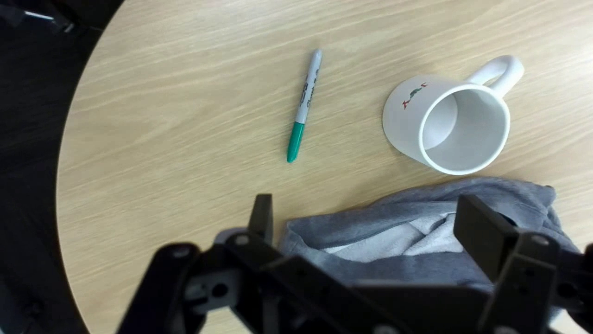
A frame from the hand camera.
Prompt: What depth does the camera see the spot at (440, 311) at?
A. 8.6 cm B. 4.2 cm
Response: A

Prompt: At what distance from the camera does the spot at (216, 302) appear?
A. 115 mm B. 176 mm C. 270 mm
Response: A

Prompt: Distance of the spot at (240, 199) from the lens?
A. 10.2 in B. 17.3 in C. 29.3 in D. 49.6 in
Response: B

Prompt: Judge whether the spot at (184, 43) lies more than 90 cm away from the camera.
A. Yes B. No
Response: B

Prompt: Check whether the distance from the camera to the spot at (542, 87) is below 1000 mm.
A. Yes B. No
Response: A

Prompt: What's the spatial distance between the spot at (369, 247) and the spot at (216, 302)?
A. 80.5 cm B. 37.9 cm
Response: B

